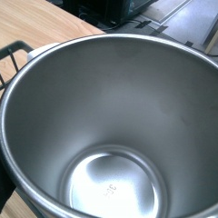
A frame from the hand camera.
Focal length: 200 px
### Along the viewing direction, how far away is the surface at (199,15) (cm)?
Approximately 173 cm.

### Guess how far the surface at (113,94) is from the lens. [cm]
I'd estimate 12 cm.

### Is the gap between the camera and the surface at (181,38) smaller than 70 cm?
nope

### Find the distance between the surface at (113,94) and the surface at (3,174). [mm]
Straight line: 70 mm.

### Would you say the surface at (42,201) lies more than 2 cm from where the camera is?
yep

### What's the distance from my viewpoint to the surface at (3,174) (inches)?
3 in.

